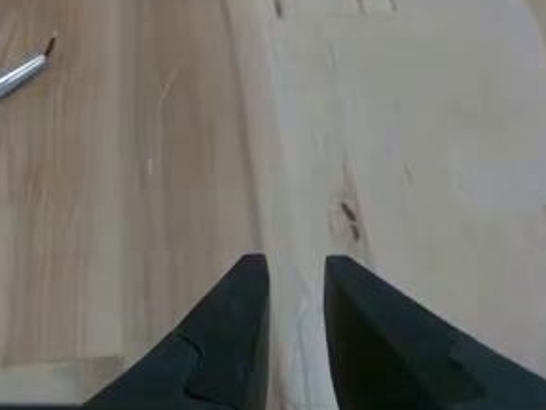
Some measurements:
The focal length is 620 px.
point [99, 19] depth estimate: 18 centimeters
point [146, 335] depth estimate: 14 centimeters
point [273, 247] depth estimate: 15 centimeters
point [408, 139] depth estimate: 17 centimeters
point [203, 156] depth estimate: 16 centimeters
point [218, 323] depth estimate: 8 centimeters
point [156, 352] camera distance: 7 centimeters
